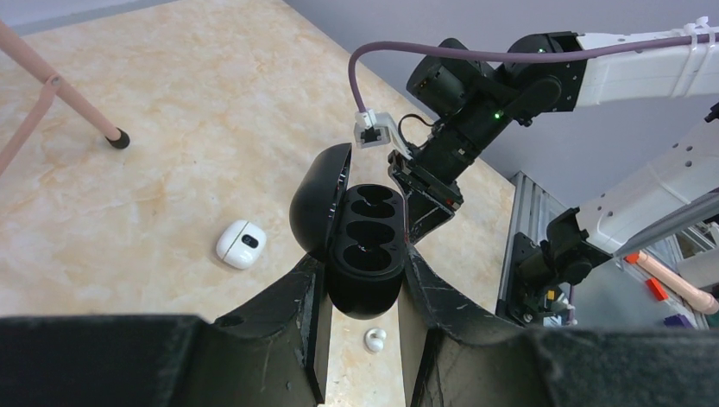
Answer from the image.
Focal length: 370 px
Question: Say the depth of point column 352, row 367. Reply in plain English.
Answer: Around 405mm.

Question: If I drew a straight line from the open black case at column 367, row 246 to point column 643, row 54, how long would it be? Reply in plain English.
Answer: They're about 381mm apart.

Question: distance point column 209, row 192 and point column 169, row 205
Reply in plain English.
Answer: 47mm

